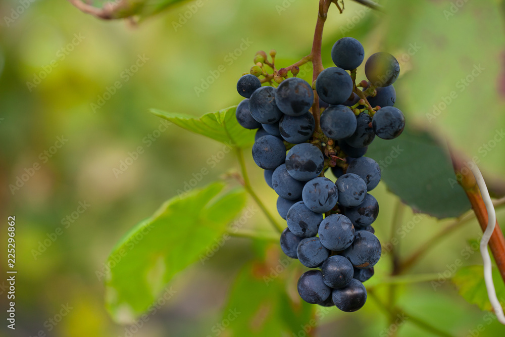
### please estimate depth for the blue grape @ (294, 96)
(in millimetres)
180 millimetres

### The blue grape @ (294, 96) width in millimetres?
15 millimetres

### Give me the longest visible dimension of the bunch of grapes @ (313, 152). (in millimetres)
110 millimetres

